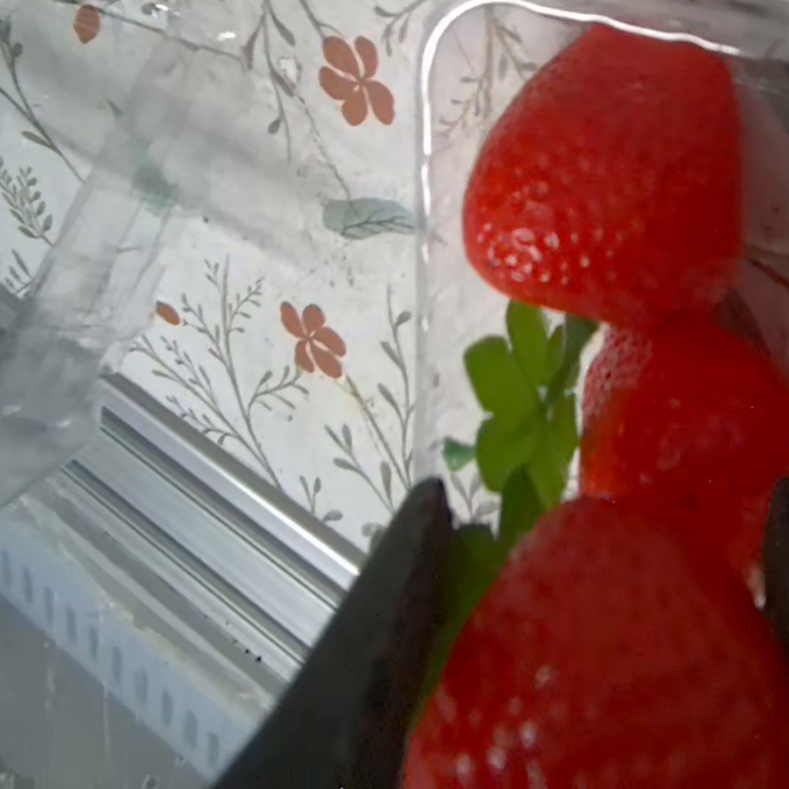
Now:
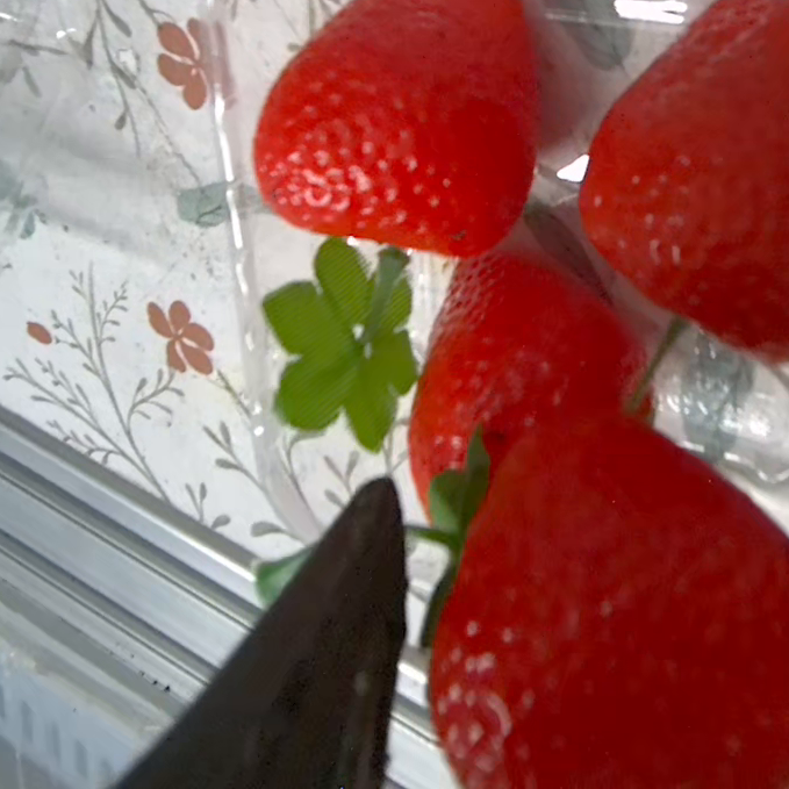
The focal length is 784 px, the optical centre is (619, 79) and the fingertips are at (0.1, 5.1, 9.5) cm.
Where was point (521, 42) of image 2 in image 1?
[731, 120]
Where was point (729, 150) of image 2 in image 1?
out of view
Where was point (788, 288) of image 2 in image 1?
out of view
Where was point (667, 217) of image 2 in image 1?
out of view
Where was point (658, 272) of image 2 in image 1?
out of view
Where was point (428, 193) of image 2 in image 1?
[628, 270]
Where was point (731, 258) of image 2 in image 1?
out of view
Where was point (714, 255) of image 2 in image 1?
out of view
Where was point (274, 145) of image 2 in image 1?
[481, 209]
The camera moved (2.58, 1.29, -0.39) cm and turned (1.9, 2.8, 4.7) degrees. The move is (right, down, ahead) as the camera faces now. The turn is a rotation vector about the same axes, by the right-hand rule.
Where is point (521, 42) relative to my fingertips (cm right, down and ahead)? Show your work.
In image 1: (731, 120)
Lens distortion: small
Corrected for the turn = (731, 120) rotated by (-1.9, -2.8, -4.7) degrees = (696, 138)
Parallax in x = 696 - 521 = 175 px
Pixels from centre = 696 - 619 = 77 px
Depth = (focal length * move right - pixels from centre * move ahead) / parallax = (784 * 2.58 - 77 * (-0.39)) / 175 = (2022.72 - (-30.03)) / 175 = 2052.75 / 175 = 11.7 cm
Right of the camera = (x - centre x) * depth / focal length = (521 - 619) * 11.7 / 784 = -1.5 cm
Down from the camera = (y - centre y) * depth / focal length = (42 - 79) * 11.7 / 784 = -0.6 cm
From the fingertips = (right, down, depth) - fingertips = (-1.5, -0.6, 11.7) - (0.1, 5.1, 9.5) = (-1.6, -5.7, 2.2) cm
Would the fingertips close on that exact spot? no
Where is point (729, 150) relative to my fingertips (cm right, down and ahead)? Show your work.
In image 1: out of view, so can't triangulate
Estimated depth: about 9.0 cm
Right of the camera = (x - centre x) * depth / focal length = (729 - 619) * 9.0 / 784 = 1.3 cm
Down from the camera = (y - centre y) * depth / focal length = (150 - 79) * 9.0 / 784 = 0.8 cm
From the fingertips = (right, down, depth) - fingertips = (1.3, 0.8, 9.0) - (0.1, 5.1, 9.5) = (1.2, -4.3, -0.5) cm
Would the fingertips close on that exact spot? no
